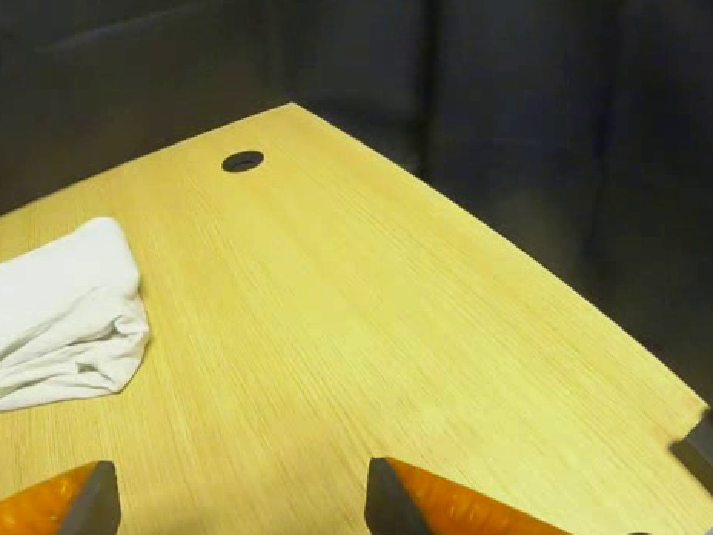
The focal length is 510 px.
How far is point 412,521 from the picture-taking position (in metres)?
0.11

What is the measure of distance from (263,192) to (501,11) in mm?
447

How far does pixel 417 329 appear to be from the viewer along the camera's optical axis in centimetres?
36.6

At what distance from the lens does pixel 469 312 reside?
0.37 meters

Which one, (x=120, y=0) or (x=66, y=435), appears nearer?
(x=66, y=435)

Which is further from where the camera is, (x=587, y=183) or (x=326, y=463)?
(x=587, y=183)

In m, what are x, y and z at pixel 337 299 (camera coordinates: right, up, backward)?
(-0.015, -0.029, -0.402)

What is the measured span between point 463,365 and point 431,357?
2.4 cm

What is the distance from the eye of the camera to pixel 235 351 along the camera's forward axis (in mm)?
367

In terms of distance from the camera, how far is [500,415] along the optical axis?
0.30 m

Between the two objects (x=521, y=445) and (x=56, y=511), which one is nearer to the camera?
(x=56, y=511)

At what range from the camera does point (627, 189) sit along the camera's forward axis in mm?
682

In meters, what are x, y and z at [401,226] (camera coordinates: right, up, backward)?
(0.044, 0.043, -0.464)

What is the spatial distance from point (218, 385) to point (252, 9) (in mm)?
549

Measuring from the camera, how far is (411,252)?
0.43m

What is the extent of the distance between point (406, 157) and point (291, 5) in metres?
0.35

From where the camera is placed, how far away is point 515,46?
2.021 ft

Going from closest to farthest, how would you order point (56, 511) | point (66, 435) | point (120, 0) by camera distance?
point (56, 511) → point (66, 435) → point (120, 0)

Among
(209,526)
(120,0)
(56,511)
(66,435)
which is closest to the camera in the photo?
(56,511)

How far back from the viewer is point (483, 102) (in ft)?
2.26

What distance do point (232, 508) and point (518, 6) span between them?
2.361 ft

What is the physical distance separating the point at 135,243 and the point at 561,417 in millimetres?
452

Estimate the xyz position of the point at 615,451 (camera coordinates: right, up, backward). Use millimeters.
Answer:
(175, -129, -267)
